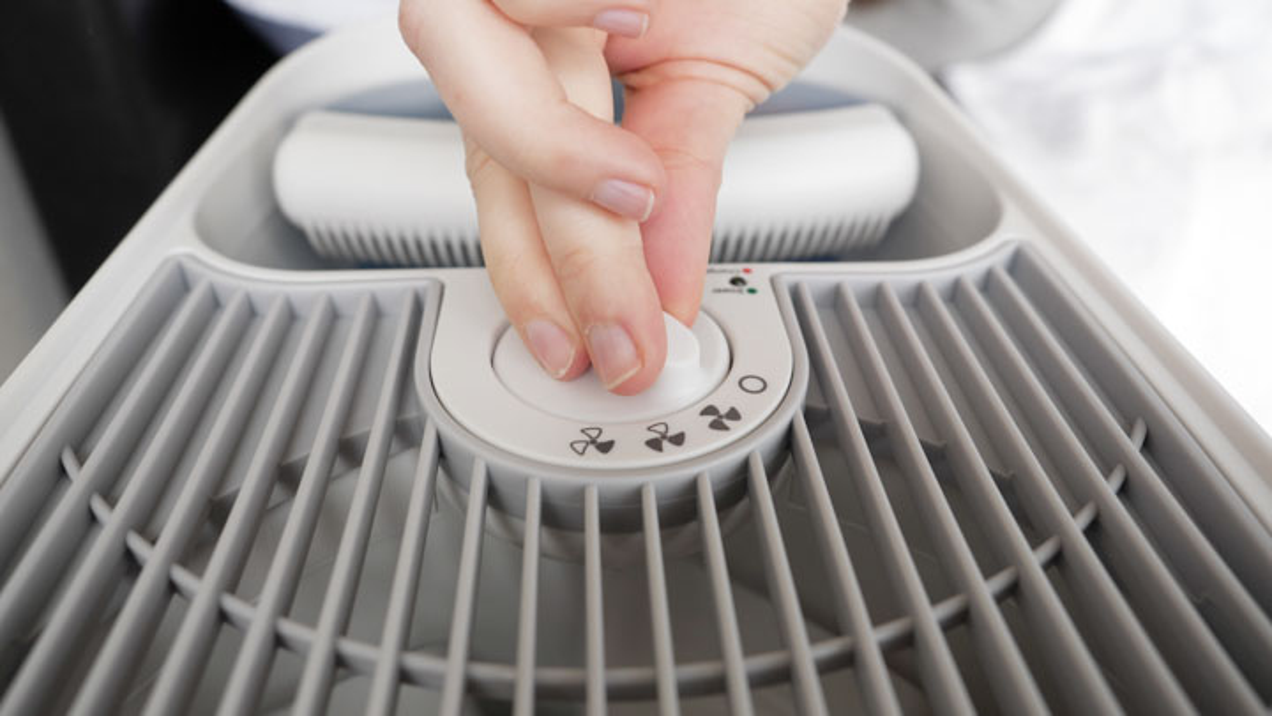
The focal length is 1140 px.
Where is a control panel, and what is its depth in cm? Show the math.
Pixel: (596, 418)
Edges: (433, 386), (790, 375)
Apparent size = sqrt((790 - 433)**2 + (386 - 375)**2) = 357 px
True size ~ 7.7 cm
Distance = focal length * true size / apparent size = 1140 * 7.7 / 357 = 24.6 cm
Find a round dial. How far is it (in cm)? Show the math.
Pixel: (605, 405)
Edges: (507, 388), (728, 365)
Apparent size = sqrt((728 - 507)**2 + (388 - 365)**2) = 222 px
True size ~ 4.8 cm
Distance = focal length * true size / apparent size = 1140 * 4.8 / 222 = 24.6 cm
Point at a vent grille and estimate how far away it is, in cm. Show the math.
Pixel: (723, 243)
Edges: (315, 248), (882, 237)
Apparent size = sqrt((882 - 315)**2 + (248 - 237)**2) = 567 px
True size ~ 16.4 cm
Distance = focal length * true size / apparent size = 1140 * 16.4 / 567 = 33.0 cm
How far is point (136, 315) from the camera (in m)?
0.26
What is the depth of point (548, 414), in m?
0.24
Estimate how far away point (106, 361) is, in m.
0.25
